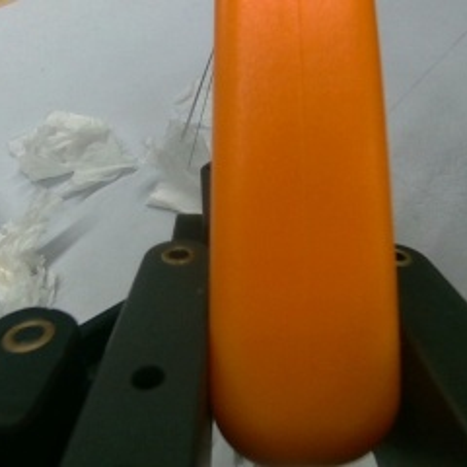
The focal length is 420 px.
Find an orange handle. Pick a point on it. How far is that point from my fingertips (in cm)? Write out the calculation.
Where the fingertips would meet: pixel (252, 215), depth ≈ 10.8 cm
Orange handle: pixel (304, 279), depth ≈ 6.2 cm
Ahead = object depth - fingertip depth = 6.2 - 10.8 = -4.6 cm
Right of the fingertips ≈ 0.6 cm
Down from the fingertips ≈ 1.1 cm
Straight-line distance = sqrt(ahead^2 + right^2 + down^2) = sqrt((-4.6)^2 + 0.6^2 + 1.1^2) = 4.8 cm
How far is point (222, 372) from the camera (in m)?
0.062
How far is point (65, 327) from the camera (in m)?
0.068
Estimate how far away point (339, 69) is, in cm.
6.8
